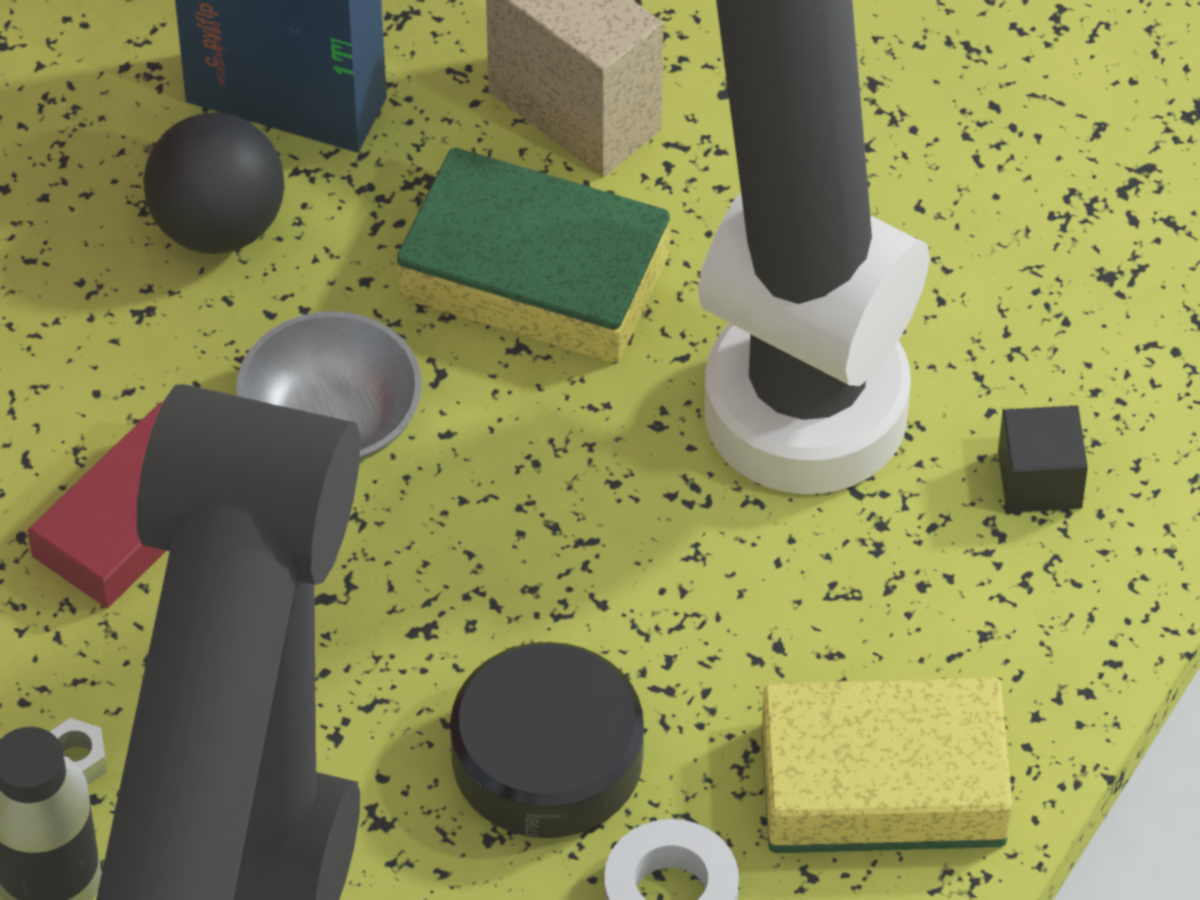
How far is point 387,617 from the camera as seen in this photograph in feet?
7.377

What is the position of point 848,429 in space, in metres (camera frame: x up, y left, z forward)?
(0.009, -0.113, 2.266)

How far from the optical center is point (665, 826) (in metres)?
2.163

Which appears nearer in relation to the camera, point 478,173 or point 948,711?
point 948,711

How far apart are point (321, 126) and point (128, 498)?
239 mm

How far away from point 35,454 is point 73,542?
74 millimetres

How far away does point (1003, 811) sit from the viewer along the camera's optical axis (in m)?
2.153

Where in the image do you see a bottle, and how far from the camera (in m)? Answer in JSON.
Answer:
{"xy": [44, 821], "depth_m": 2.097}

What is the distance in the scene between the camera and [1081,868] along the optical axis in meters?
2.903

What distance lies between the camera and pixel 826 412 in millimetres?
2266

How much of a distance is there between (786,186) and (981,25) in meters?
0.378

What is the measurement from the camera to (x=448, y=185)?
92.54 inches

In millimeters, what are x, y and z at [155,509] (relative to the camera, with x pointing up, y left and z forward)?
(-21, 160, 1787)

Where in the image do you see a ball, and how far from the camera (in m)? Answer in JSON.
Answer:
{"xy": [213, 183], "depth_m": 2.317}

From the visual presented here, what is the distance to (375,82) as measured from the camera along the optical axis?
2394mm

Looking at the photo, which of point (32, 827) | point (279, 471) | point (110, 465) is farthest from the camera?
point (110, 465)

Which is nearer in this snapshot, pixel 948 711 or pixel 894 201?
pixel 948 711

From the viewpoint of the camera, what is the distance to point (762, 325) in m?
2.210

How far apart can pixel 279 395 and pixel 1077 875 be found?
77.7cm
